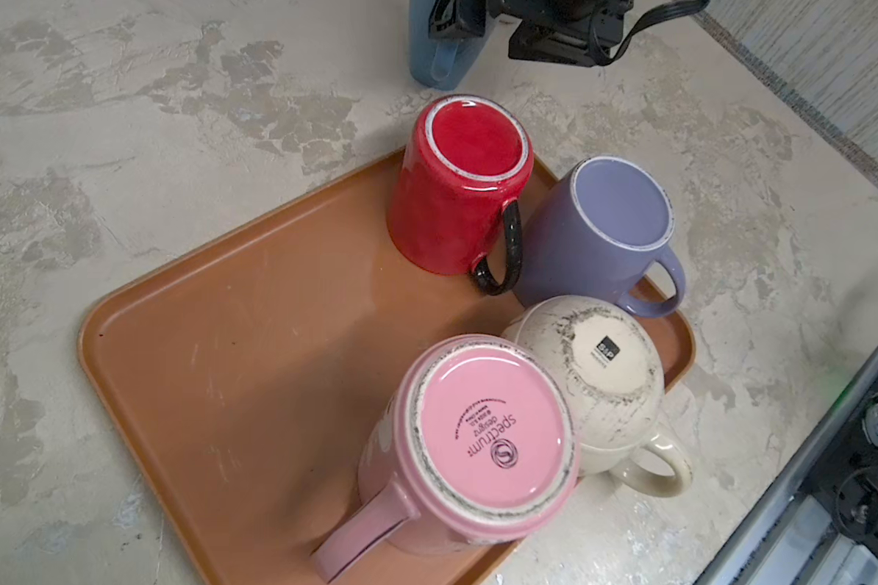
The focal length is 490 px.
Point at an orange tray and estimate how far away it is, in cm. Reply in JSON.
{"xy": [248, 357], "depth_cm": 32.8}
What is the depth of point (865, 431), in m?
0.386
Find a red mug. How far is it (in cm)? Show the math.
Location: (468, 161)
Opposite edges: (400, 172), (517, 205)
Apparent size = √((517 - 400)² + (205 - 172)²) = 122 px
Real size ≈ 8.0 cm
Depth = focal length × real size / apparent size = 490 × 8.0 / 122 = 32.1 cm
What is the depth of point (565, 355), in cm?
26.6
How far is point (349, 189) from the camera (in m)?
0.394
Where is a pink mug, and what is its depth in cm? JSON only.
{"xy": [468, 464], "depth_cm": 20.8}
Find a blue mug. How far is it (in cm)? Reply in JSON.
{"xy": [439, 60], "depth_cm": 42.9}
